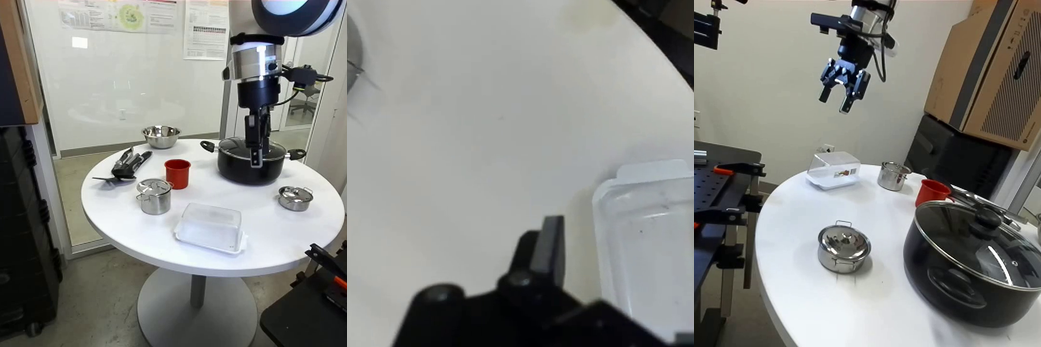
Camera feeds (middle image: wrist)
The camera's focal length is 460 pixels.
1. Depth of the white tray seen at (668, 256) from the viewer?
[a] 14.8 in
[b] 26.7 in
[a]
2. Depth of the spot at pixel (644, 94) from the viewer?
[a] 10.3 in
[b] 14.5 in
[b]
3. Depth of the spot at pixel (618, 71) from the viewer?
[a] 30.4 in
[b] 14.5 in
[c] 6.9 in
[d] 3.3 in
[b]
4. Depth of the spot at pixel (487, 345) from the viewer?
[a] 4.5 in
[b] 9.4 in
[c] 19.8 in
[a]
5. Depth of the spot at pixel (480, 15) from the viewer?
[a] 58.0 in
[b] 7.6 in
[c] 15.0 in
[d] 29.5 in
[c]
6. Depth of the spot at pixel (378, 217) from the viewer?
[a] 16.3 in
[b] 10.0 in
[a]
